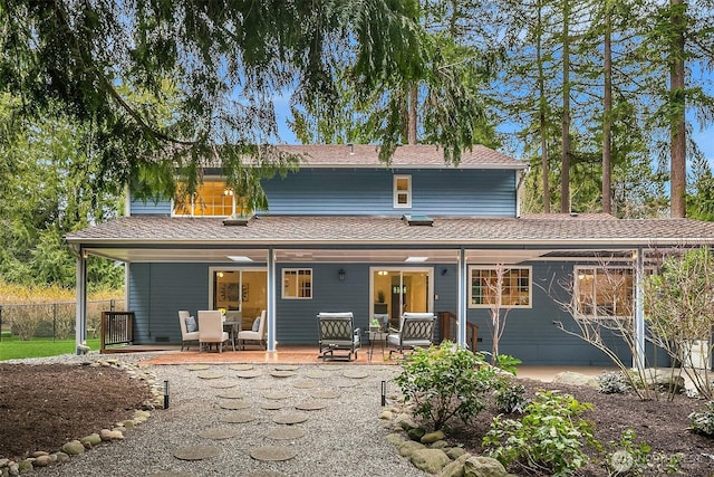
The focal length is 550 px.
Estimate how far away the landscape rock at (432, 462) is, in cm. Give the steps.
Opposite edges: (411, 454), (449, 462)
Physical size ≈ 34.7 cm
Size in pixels = sqrt((449 - 411)^2 + (462 - 454)^2) = 39 px
Depth = focal length * physical size / size in pixels = 550 * 34.7 / 39 = 489.4 cm
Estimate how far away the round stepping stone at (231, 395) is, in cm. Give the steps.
Opposite edges: (216, 395), (243, 395)
Physical size ≈ 38.0 cm
Size in pixels = 243 - 216 = 27 px
Depth = focal length * physical size / size in pixels = 550 * 38.0 / 27 = 774.1 cm
